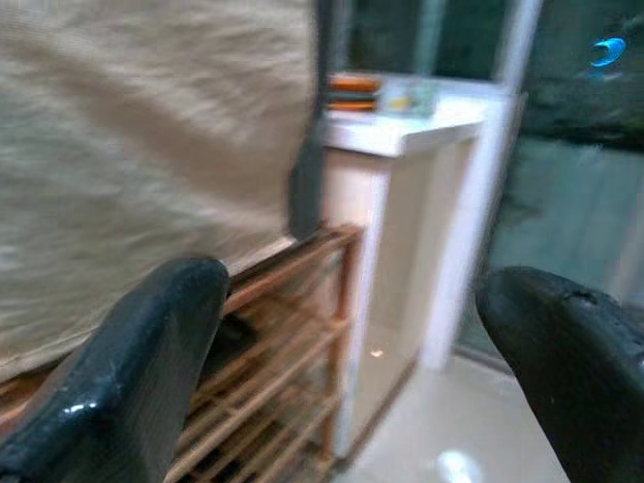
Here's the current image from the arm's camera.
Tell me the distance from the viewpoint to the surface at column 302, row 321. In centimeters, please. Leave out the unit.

72.5

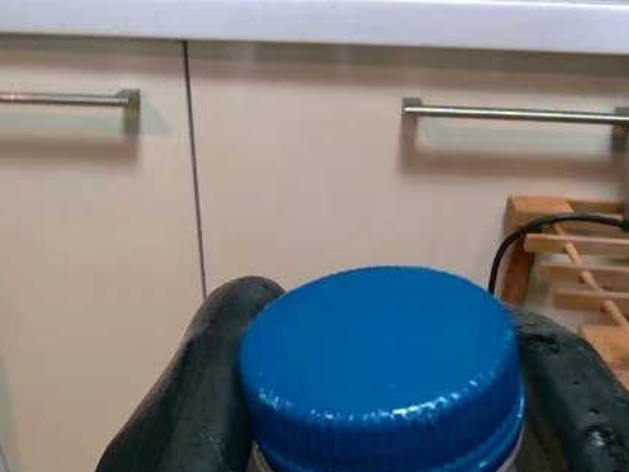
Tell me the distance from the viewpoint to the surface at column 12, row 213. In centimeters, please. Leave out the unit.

60.3

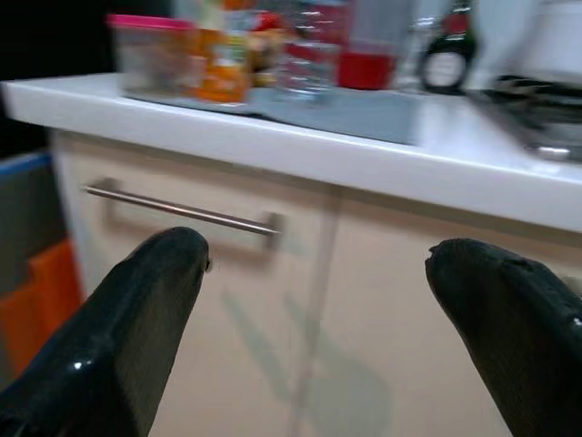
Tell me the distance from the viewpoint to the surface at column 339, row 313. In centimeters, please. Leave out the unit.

35.4

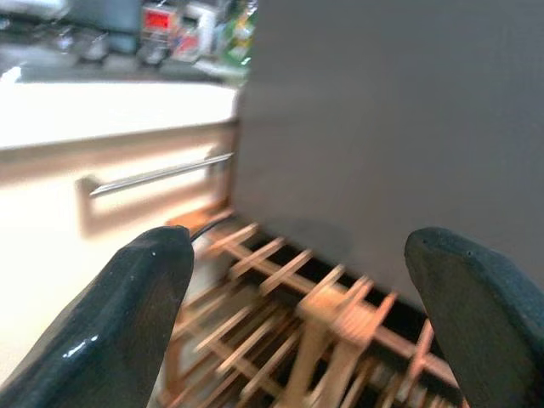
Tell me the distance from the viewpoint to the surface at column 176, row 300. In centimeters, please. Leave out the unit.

8.8

